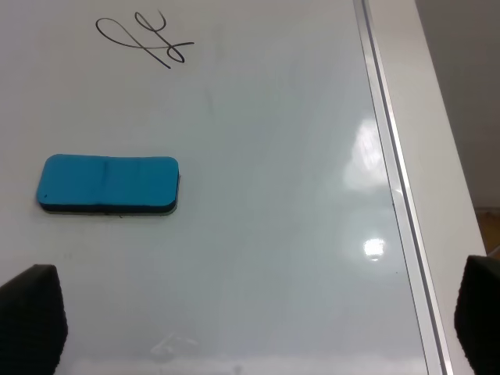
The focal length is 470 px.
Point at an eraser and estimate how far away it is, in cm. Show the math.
Location: (108, 183)
Endpoints: (38, 183), (178, 186)
Size in the image = √((178 − 38)² + (186 − 183)²) = 140 px
Real size ≈ 10.9 cm
Distance from the camera = focal length × real size / size in the image = 470 × 10.9 / 140 = 36.6 cm
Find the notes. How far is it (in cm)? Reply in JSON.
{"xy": [146, 40], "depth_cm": 50.8}
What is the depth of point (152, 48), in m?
0.502
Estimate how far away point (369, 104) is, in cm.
48.0
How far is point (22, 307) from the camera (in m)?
0.095
